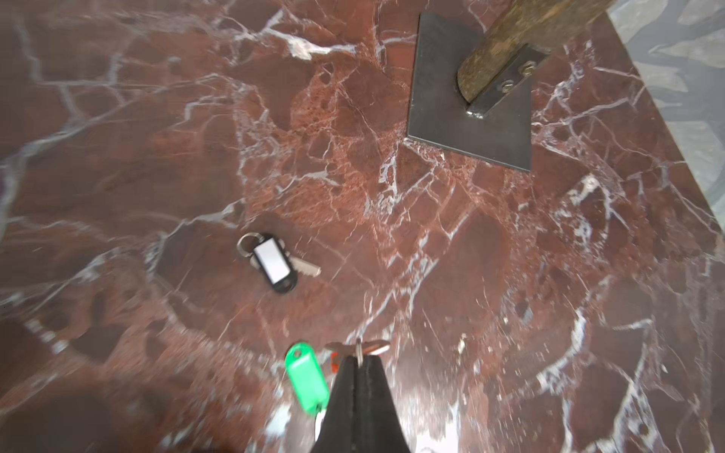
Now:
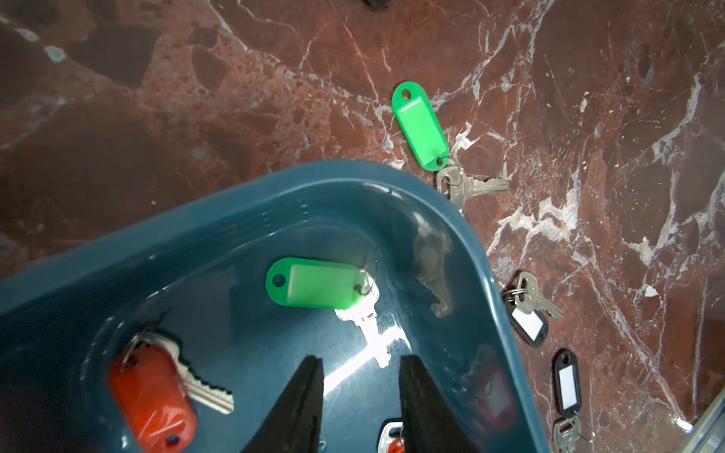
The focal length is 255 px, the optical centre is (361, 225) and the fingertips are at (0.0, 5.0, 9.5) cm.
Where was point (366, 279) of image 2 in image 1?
out of view
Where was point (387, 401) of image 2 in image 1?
out of view
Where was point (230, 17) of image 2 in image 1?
[177, 311]
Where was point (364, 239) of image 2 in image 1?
out of view
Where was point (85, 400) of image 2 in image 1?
out of view
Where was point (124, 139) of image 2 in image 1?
[84, 400]
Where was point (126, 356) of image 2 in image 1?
out of view
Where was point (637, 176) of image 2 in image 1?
[523, 406]
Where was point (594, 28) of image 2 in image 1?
[469, 284]
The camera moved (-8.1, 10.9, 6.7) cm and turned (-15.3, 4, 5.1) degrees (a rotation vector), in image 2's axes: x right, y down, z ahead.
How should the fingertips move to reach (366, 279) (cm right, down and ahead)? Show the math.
Match in image 1: out of view, so can't triangulate
Depth ≈ 13.4 cm
Right of the camera = (x - centre x) · depth / focal length = (366 - 361) · 13.4 / 255 = 0.3 cm
Down from the camera = (y - centre y) · depth / focal length = (279 - 225) · 13.4 / 255 = 2.8 cm
From the fingertips = (right, down, depth) - fingertips = (0.3, 2.8, 13.4) - (0.0, 5.0, 9.5) = (0.3, -2.2, 3.9) cm
Between the fingers? no
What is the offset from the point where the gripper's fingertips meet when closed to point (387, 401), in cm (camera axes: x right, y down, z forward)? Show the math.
Match in image 1: out of view, so can't triangulate
Depth ≈ 14.2 cm
Right of the camera ≈ 1.5 cm
Down from the camera ≈ 9.2 cm
From the fingertips = (right, down, depth) - fingertips = (1.5, 9.2, 14.2) - (0.0, 5.0, 9.5) = (1.5, 4.2, 4.7) cm
Between the fingers? no
